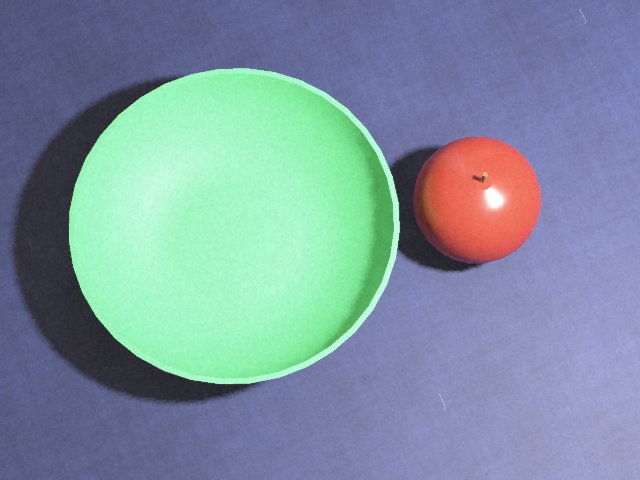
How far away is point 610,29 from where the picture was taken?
818 mm

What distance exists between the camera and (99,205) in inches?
29.89

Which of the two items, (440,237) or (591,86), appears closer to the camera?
(440,237)

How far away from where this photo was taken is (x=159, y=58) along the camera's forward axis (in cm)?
81.4

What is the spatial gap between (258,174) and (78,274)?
0.407ft

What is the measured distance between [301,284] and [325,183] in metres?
0.060

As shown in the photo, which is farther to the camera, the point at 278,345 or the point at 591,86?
the point at 591,86

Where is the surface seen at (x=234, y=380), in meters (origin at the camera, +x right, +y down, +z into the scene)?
(-0.045, 0.074, 0.713)

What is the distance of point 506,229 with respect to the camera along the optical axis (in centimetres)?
72.5

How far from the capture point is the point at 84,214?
29.48 inches

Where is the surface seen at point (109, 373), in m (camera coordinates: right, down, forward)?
(-0.118, 0.075, 0.759)

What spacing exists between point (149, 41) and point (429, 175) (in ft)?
0.655

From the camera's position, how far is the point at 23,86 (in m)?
0.809

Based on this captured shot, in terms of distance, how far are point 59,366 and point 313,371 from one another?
5.59 inches

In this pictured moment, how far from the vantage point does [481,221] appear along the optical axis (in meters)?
0.721

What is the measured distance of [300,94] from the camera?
30.15 inches

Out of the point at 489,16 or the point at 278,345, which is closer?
the point at 278,345

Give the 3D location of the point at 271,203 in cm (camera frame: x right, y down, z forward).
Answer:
(-2.8, -2.1, 78.3)

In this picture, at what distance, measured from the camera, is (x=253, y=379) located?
0.713 metres

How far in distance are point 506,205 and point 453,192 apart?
1.14 inches

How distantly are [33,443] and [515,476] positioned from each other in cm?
26.5
